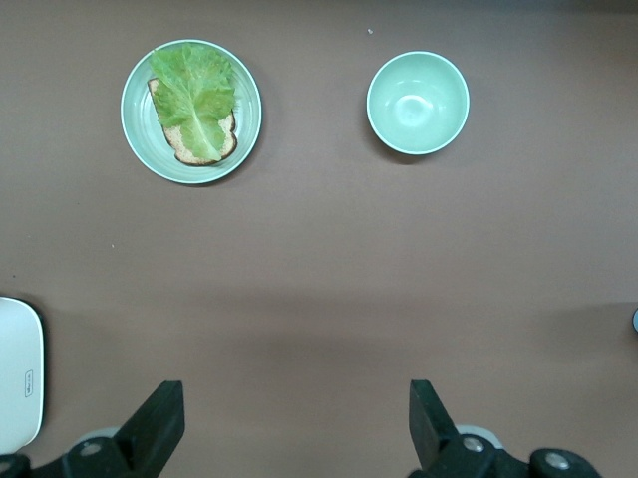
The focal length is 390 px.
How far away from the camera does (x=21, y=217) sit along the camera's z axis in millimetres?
582

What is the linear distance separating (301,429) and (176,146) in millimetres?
465

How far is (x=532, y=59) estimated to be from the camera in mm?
550

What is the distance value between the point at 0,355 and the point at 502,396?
72.1 centimetres

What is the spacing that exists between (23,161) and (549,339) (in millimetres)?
838

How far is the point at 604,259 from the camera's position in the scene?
1.874 ft

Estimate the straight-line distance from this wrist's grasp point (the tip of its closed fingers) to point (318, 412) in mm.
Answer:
477

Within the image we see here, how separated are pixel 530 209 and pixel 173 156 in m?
0.529

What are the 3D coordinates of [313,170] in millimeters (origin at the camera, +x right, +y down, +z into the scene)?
(-13, -107, 569)

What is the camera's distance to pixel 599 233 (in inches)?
22.37

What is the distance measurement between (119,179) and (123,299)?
0.595 ft

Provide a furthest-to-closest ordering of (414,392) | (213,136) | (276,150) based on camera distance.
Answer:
(276,150) > (213,136) > (414,392)

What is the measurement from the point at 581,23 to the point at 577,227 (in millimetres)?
291

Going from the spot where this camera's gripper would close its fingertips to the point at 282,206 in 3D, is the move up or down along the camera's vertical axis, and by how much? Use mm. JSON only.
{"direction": "up", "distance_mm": 117}

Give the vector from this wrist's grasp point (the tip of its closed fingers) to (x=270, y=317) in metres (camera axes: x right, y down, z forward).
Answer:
(-0.068, 0.050, 0.422)

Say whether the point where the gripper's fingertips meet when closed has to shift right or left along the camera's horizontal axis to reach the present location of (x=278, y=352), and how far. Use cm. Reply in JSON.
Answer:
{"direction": "left", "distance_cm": 5.6}

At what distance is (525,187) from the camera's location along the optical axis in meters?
0.565

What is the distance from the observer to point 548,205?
566 millimetres

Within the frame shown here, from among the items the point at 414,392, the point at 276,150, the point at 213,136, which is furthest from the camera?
the point at 276,150

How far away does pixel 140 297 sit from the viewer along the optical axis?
588 millimetres

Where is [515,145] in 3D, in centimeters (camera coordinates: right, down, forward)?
(28.3, -14.2, 56.0)

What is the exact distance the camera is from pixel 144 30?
556 millimetres

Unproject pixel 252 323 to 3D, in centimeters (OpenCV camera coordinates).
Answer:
(-10.6, 12.1, 58.7)

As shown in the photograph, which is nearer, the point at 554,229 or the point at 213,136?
the point at 213,136

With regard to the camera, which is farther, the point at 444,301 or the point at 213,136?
the point at 444,301

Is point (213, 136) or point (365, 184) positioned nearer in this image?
point (213, 136)

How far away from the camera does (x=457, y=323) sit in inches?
22.93
